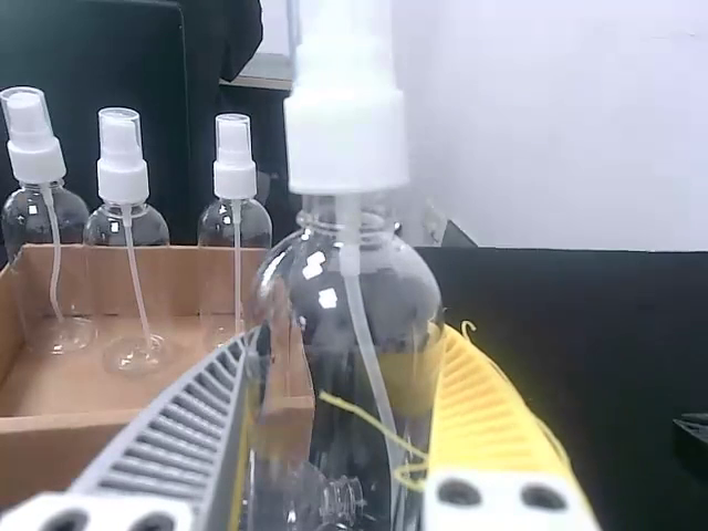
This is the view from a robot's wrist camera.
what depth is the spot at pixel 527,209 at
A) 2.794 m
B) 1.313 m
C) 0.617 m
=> B
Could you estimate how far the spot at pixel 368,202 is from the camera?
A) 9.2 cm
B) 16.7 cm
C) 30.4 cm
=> A
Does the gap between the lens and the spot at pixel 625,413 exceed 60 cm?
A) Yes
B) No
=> B
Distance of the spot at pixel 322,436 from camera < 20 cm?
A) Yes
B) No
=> A
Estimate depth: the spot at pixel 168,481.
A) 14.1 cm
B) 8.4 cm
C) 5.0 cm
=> B
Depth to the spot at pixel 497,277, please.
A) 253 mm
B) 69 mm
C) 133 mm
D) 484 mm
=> D
